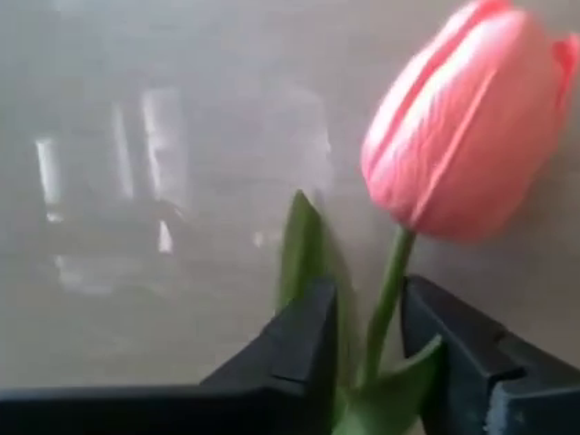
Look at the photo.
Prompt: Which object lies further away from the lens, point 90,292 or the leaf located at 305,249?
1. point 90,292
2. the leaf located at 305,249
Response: 1

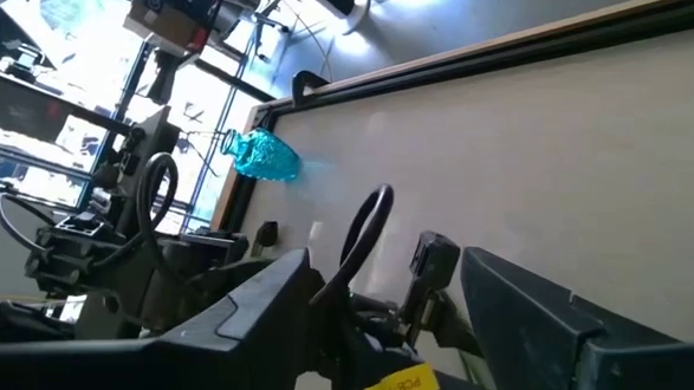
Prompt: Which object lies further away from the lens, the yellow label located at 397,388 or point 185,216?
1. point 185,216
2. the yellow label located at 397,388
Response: 1

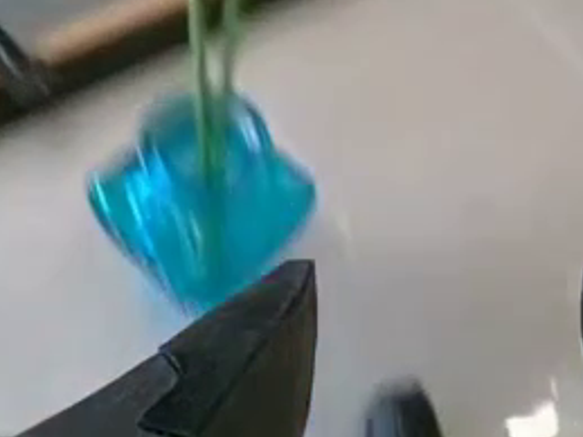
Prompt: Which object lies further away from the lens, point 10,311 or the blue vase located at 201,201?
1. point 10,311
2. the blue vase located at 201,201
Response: 1

